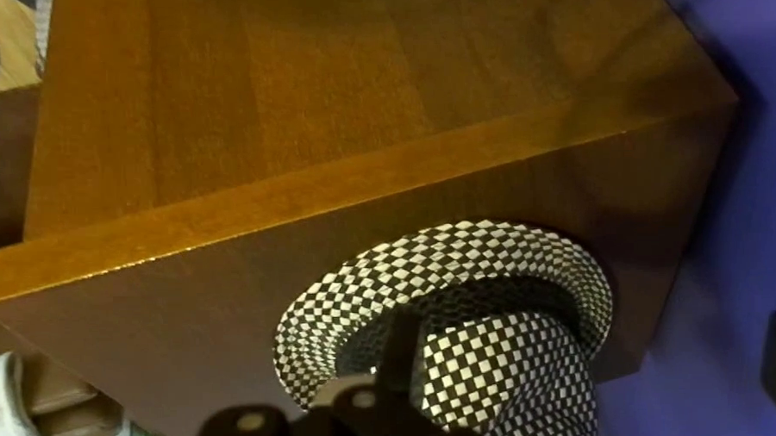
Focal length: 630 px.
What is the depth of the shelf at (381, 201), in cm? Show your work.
Physical size ≈ 40.4 cm
Opposite edges: (28, 201), (702, 201)
Apparent size = 702 - 28 = 674 px
Depth = focal length × physical size / apparent size = 630 × 40.4 / 674 = 37.8 cm
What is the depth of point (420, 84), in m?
0.38
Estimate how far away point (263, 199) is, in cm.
33.6
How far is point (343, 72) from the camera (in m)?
0.39
